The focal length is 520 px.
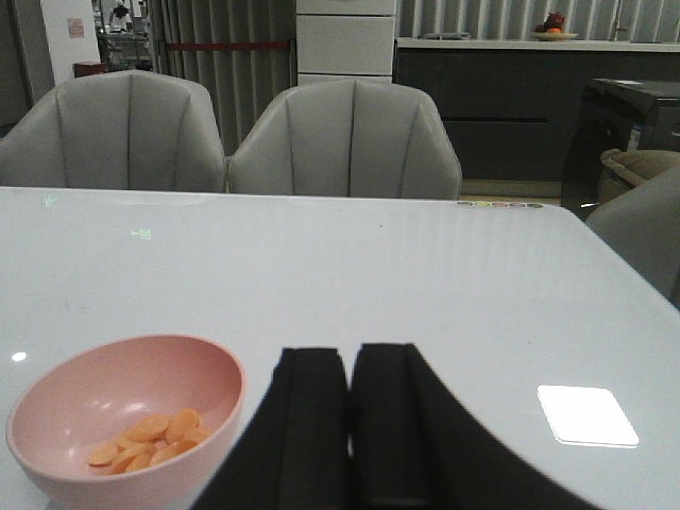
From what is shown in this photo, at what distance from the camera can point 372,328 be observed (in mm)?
501

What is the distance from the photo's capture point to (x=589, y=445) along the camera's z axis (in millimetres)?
366

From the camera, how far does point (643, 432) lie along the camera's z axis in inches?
14.89

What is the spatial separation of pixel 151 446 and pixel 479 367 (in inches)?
10.44

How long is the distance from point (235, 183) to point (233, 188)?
14 mm

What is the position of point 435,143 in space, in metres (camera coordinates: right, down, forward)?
(0.195, -0.196, 1.040)

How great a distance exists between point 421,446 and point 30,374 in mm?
441

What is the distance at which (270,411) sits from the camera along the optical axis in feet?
0.30

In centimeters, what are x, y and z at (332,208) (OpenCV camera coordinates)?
(-0.8, -5.4, 82.8)

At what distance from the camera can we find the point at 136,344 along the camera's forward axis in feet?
1.19

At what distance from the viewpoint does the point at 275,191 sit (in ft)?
3.66

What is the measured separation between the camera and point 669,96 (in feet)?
5.09

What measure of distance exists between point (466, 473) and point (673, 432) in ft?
1.30

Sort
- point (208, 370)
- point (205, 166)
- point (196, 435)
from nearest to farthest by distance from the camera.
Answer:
1. point (196, 435)
2. point (208, 370)
3. point (205, 166)

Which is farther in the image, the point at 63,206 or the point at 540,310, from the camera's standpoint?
the point at 63,206

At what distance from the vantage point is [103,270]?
0.61m

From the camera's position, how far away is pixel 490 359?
45.9cm

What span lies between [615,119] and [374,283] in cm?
154.5

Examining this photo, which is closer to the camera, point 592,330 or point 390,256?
point 592,330

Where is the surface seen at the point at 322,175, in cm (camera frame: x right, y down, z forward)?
(-3.2, -14.7, 115.1)

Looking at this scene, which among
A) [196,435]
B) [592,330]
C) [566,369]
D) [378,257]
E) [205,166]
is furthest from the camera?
[205,166]

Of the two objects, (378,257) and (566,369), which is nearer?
(566,369)

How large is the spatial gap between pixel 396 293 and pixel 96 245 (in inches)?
15.54
